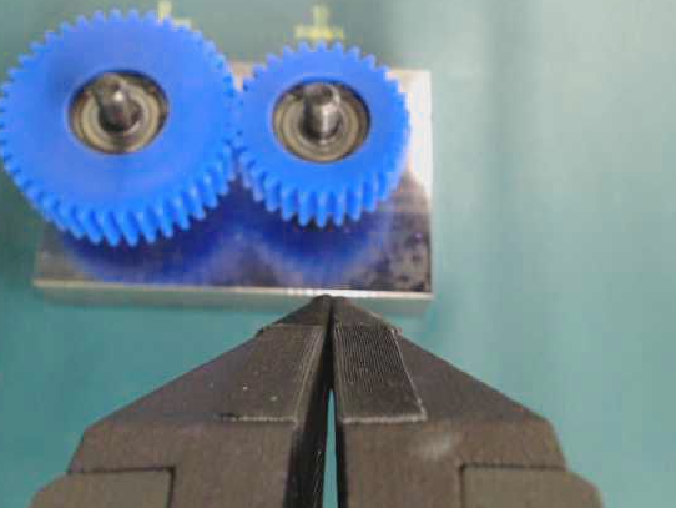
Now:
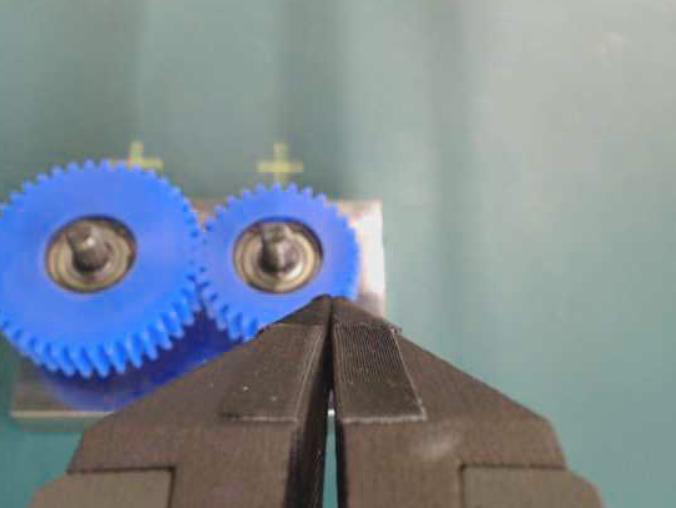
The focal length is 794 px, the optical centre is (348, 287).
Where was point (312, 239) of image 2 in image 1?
[358, 104]
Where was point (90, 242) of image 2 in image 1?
[117, 99]
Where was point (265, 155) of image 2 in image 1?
[303, 18]
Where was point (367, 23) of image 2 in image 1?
out of view
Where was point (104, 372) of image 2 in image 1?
[132, 241]
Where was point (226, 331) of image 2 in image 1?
[263, 202]
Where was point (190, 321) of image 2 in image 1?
[224, 190]
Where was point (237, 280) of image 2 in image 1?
[277, 146]
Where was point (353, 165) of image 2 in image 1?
[400, 33]
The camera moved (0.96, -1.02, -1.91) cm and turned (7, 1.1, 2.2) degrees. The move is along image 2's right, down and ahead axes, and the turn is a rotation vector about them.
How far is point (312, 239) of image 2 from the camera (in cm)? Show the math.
Same point in image 1: (358, 104)
Lens distortion: small
Without the rotation = (358, 104) rotated by (-7, -1.1, -2.2) degrees = (338, 204)
Disparity in y = 204 − 239 = -35 px
Pixels from centre = 204 − 287 = -83 px
Depth = (focal length × move down − pixels from centre × move ahead) / disparity = (794 × (-1.02) − (-83) × (-1.91)) / (-35) = (-809.88 − 158.53) / (-35) = -968.41 / (-35) = 27.7 cm
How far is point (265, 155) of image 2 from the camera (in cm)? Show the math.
Same point in image 1: (303, 18)
Lens distortion: small
Without the rotation = (303, 18) rotated by (-7, -1.1, -2.2) degrees = (281, 124)
Disparity in y = 124 − 155 = -31 px
Pixels from centre = 124 − 287 = -163 px
Depth = (focal length × move down − pixels from centre × move ahead) / disparity = (794 × (-1.02) − (-163) × (-1.91)) / (-31) = (-809.88 − 311.33) / (-31) = -1121.21 / (-31) = 36.2 cm
